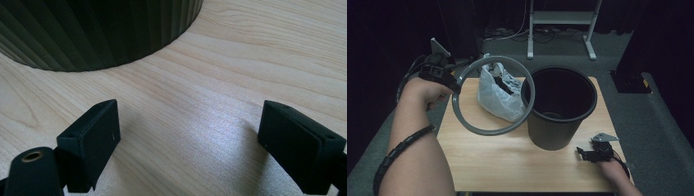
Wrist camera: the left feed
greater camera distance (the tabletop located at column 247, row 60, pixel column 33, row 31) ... The tabletop located at column 247, row 60
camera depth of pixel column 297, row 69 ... 4.9 inches
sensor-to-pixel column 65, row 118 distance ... 4.2 inches
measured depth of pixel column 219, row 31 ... 5.6 inches
